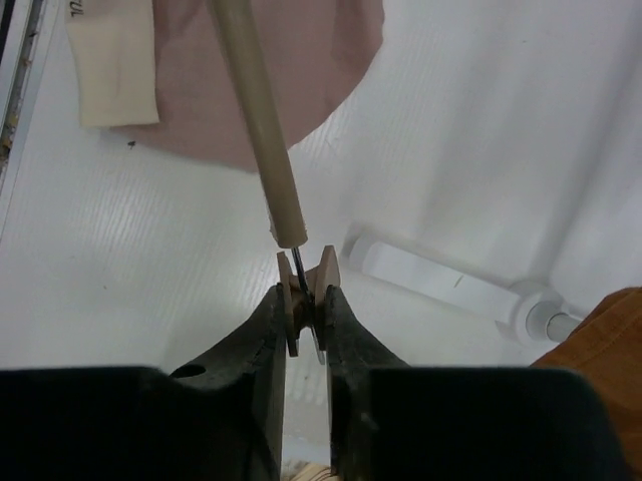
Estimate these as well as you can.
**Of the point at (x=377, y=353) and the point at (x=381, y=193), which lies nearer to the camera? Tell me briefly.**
Should be the point at (x=377, y=353).

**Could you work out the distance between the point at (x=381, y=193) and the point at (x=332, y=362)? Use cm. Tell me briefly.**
Close to 26.3 centimetres.

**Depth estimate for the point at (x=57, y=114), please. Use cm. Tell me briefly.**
Looks like 28.3 centimetres.

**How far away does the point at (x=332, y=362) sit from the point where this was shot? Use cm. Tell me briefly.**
About 8.0 centimetres from the camera.

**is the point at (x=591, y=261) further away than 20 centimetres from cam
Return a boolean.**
true

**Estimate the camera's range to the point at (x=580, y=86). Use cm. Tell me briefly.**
34.3 centimetres or so.

